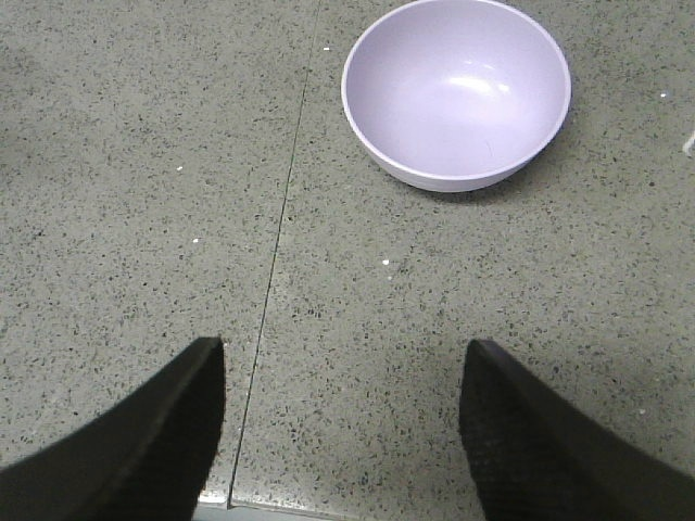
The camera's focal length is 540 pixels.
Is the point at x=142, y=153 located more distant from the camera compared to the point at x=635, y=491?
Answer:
Yes
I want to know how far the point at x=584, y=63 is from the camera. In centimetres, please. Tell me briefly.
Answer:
The point at x=584, y=63 sits about 39.2 cm away.
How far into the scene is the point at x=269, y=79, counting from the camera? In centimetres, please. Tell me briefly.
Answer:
41.3 cm.
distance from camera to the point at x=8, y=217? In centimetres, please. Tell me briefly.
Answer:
The camera is 38.6 cm from the point at x=8, y=217.
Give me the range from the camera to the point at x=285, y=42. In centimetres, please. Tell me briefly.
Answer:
42.6 cm.
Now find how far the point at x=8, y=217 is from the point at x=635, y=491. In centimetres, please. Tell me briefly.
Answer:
I'd say 42.6 cm.
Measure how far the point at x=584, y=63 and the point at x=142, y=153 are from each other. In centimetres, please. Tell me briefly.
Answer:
Just about 32.7 cm.
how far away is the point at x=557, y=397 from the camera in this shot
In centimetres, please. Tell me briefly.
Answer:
9.2 cm, roughly.
